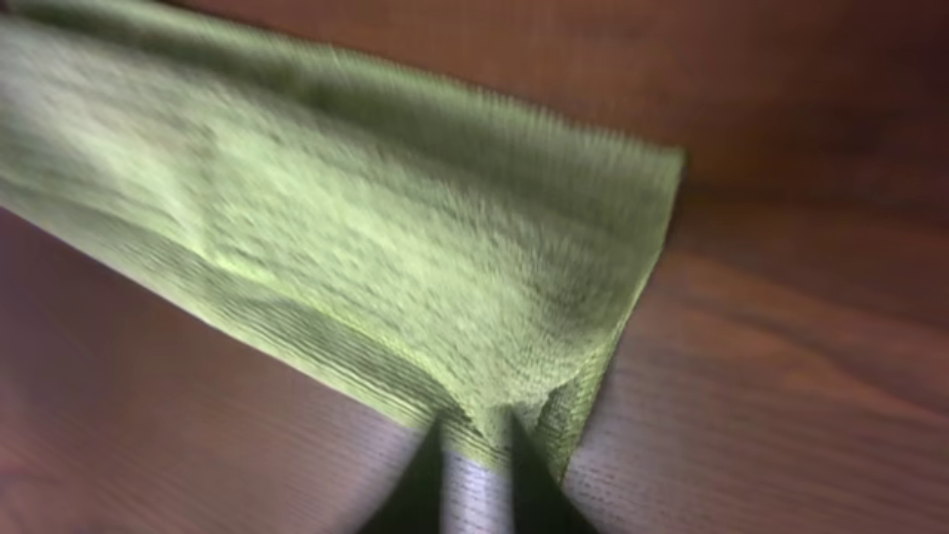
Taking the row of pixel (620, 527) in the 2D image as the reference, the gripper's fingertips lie above it.
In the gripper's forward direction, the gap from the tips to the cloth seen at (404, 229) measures 0.09m.
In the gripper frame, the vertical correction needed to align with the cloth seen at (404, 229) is 0.01m up.
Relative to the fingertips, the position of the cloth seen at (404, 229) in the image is higher.
